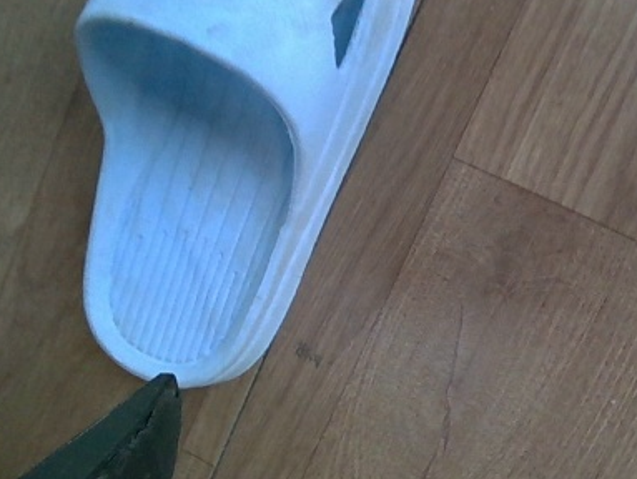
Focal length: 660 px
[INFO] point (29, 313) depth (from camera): 0.295 metres
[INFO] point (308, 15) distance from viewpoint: 0.211 metres
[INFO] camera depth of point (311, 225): 0.244 metres
